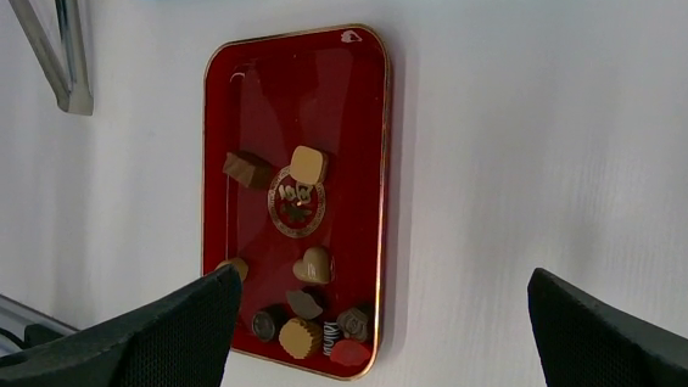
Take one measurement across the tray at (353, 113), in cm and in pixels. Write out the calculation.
Real span ≈ 23.8 cm
Opposite edges: (291, 365), (299, 33)
Apparent span = √((299 - 291)² + (365 - 33)²) = 332 px
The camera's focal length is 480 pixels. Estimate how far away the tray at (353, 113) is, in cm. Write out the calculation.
Distance = focal length × real span / apparent span = 480 × 23.8 / 332 = 34.4 cm
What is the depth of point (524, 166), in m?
0.281
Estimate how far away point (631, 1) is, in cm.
25.1
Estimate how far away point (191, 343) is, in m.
0.114
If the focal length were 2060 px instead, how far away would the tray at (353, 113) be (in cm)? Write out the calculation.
Distance = focal length × real span / apparent span = 2060 × 23.8 / 332 = 147.7 cm
